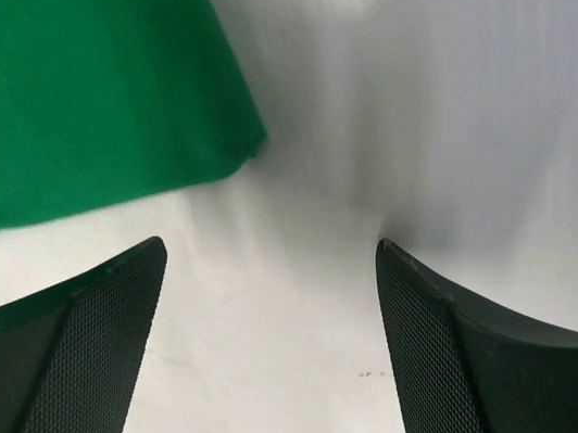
Q1. How big is the sideways gap from the hand to the green t-shirt seen at [92, 90], and which way?
A1. Maybe 0.063 m to the left.

Q2. What forward advance puts the fingertips level with the green t-shirt seen at [92, 90]?
A2. Roughly 0.043 m.

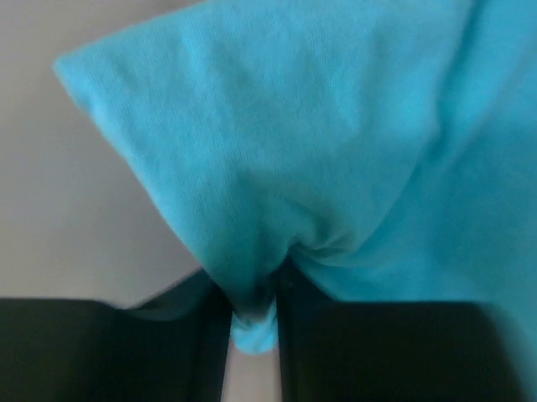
Q3. How big is the sideways gap from the hand to the cloth seen at [353, 137], and which way?
A3. Maybe 0.038 m to the right.

Q4. What forward advance puts the fingertips level with the cloth seen at [353, 137]?
A4. Roughly 0.015 m.

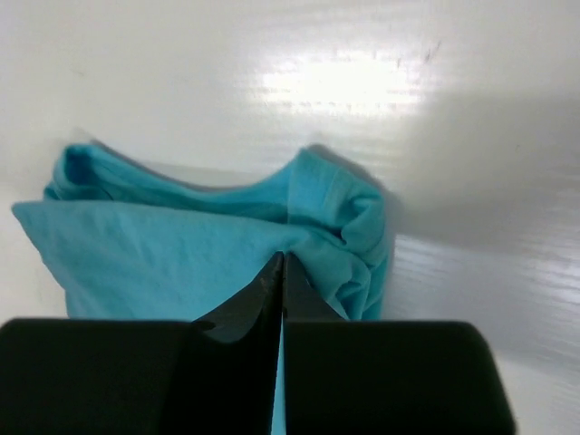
Q5. How big is the sideways gap from the hand to the cloth seen at [138, 244], and which way?
A5. Maybe 0.078 m to the left.

Q6. What forward advance puts the fingertips level with the cloth seen at [138, 244]?
A6. Roughly 0.025 m.

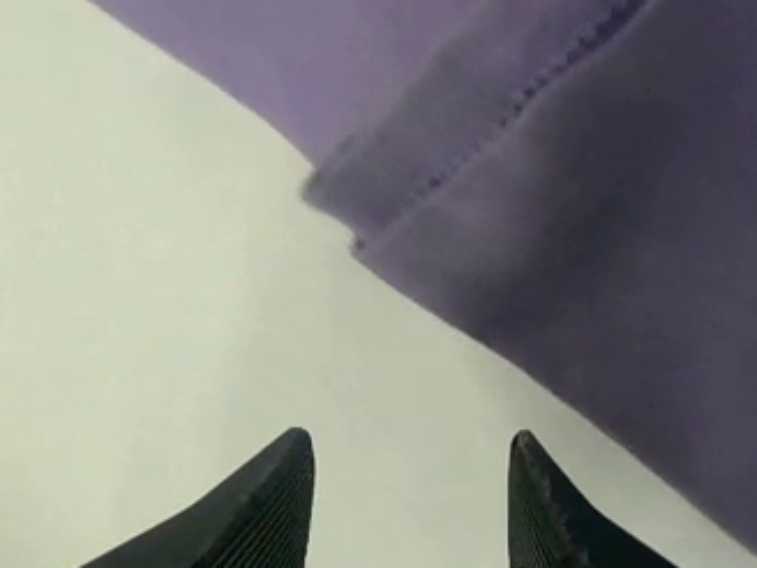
Q7. How big is the sideways gap from the hand to the lavender cloth seen at [751, 102], and which way?
A7. Maybe 0.050 m to the right.

Q8. What forward advance puts the fingertips level with the lavender cloth seen at [751, 102]?
A8. Roughly 0.027 m.

